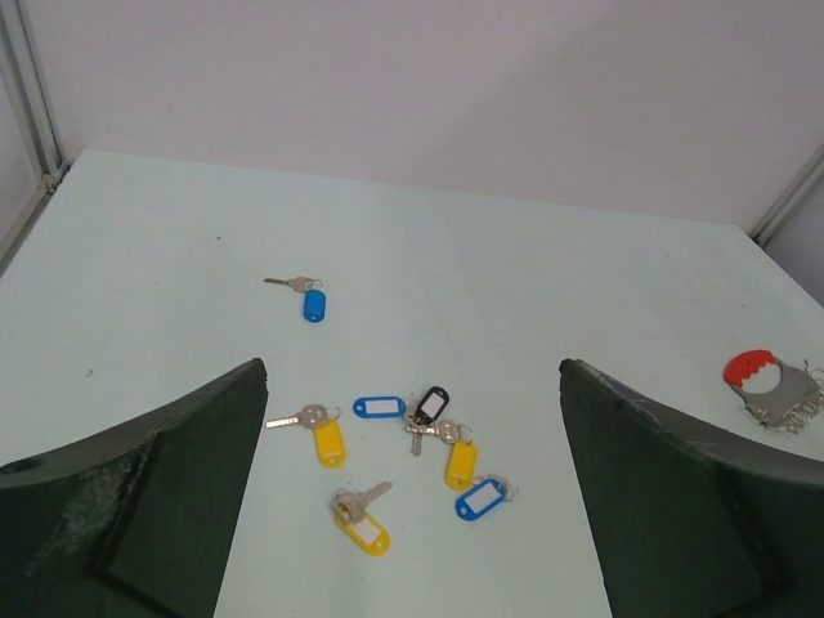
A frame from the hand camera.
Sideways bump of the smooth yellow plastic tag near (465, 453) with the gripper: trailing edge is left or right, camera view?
left
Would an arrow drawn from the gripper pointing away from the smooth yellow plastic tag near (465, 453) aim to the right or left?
left
